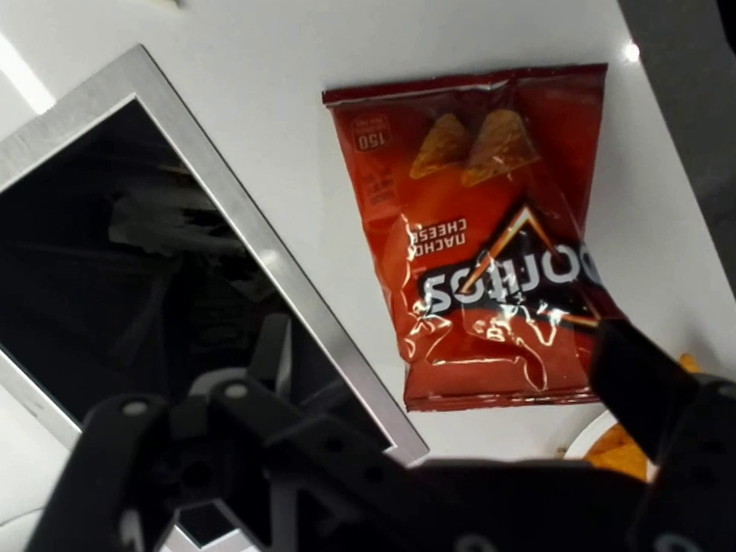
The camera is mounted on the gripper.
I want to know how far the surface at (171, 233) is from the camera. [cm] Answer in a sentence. In camera coordinates, the surface at (171, 233) has a depth of 29.7 cm.
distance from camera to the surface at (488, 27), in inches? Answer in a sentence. Relative to the camera, the surface at (488, 27) sits at a depth of 10.8 in.
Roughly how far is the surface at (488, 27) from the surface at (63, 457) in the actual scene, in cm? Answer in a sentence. As the crow flies, the surface at (488, 27) to the surface at (63, 457) is 34.7 cm.
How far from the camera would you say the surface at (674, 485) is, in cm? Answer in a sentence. Measured from the camera, the surface at (674, 485) is 8.4 cm away.
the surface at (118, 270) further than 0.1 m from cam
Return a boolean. true
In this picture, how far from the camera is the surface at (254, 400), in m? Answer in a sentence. The surface at (254, 400) sits 0.110 m from the camera.
